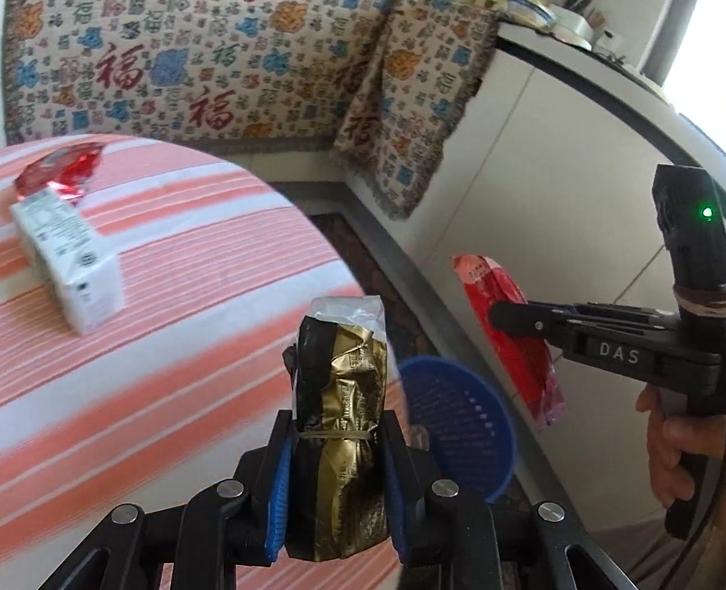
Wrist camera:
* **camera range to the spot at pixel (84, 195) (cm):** 25.1
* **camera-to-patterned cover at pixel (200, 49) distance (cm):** 60.4
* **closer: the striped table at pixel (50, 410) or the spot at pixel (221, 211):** striped table at pixel (50, 410)
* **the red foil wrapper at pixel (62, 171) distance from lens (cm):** 20.3
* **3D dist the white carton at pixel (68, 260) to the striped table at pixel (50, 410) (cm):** 8.4
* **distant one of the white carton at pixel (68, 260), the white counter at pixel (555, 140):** white counter
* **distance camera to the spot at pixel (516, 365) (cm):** 18.5
